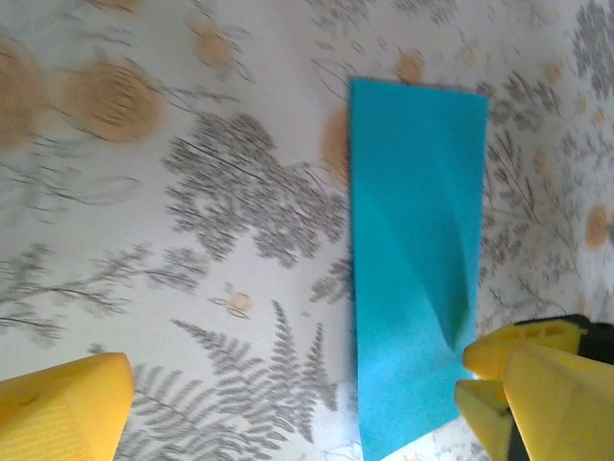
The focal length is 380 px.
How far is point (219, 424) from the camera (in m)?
0.162
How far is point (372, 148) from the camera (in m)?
0.186
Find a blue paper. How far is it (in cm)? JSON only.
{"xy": [418, 138], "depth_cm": 20.1}
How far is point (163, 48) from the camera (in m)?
0.136
